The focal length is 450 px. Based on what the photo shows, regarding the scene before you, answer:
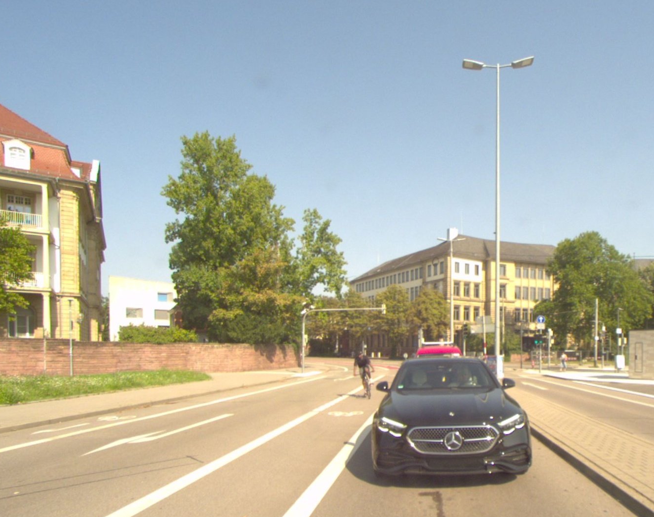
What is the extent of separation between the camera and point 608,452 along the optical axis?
5.49 m

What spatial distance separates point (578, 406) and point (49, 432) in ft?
44.8

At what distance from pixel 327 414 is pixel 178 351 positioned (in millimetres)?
23697

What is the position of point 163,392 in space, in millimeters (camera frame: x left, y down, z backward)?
(6599, 5598, -19372)

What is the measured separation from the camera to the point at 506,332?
6912 centimetres

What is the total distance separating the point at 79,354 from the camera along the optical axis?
2982 centimetres

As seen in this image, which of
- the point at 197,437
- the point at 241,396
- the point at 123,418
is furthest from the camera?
the point at 241,396

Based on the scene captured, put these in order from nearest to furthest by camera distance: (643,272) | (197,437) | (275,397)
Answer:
(197,437) → (275,397) → (643,272)

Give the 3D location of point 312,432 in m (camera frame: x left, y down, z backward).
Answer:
(0.31, 3.72, -9.37)

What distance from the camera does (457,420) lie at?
15.7ft

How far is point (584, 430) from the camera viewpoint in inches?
286

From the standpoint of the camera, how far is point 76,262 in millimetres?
42335

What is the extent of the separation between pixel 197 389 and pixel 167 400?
13.3 ft

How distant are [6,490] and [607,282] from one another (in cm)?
7132

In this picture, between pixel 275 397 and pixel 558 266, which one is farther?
pixel 558 266

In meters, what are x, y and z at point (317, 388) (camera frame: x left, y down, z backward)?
(0.41, 6.22, -21.33)

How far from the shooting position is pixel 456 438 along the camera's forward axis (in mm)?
4364

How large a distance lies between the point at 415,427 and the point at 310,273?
1609 inches

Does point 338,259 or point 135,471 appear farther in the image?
point 338,259

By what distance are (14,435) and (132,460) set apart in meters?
4.68

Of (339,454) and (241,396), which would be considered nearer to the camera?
(339,454)

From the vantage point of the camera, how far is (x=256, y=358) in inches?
1538

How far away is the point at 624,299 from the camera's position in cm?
6009
